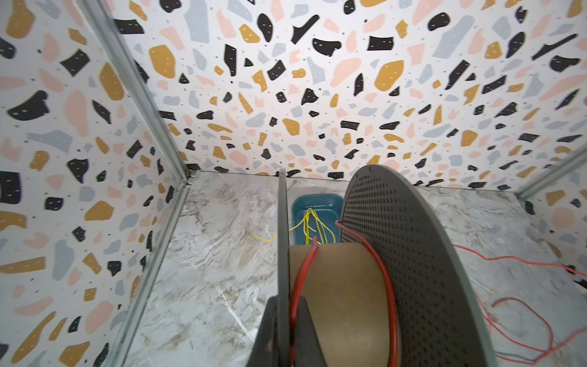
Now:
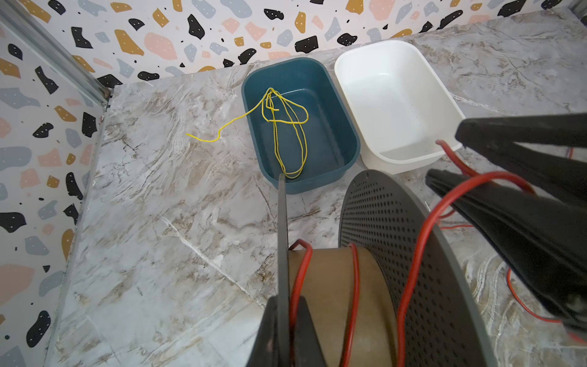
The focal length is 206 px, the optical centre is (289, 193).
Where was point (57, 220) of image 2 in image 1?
[134, 268]
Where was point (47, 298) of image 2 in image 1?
[112, 332]
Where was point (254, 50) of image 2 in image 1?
[299, 171]
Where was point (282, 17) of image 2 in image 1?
[323, 160]
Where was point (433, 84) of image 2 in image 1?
hidden
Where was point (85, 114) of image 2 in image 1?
[170, 187]
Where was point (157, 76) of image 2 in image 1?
[227, 170]
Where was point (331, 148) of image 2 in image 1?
hidden
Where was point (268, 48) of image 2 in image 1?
[309, 171]
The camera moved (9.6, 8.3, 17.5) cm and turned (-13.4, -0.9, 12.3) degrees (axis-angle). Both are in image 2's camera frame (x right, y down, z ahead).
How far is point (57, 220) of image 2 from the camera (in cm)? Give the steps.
Match in image 1: (134, 268)
Lens distortion: small
Corrected for the turn = (134, 268) rotated by (13.4, 0.9, -12.3) degrees = (162, 245)
Parallax in x = 162 - 57 = 105 px
Pixels from centre = 162 - 289 = -127 px
Depth = (focal length * move right - pixels from centre * move ahead) / parallax = (206 * 9.6 - (-127) * 17.5) / 105 = (1977.6 - (-2222.5)) / 105 = 4200.1 / 105 = 40.0 cm
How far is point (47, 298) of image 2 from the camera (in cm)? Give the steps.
Match in image 1: (112, 332)
Lens distortion: small, but non-square pixels can throw off triangulation
Depth ~ 36.9 cm
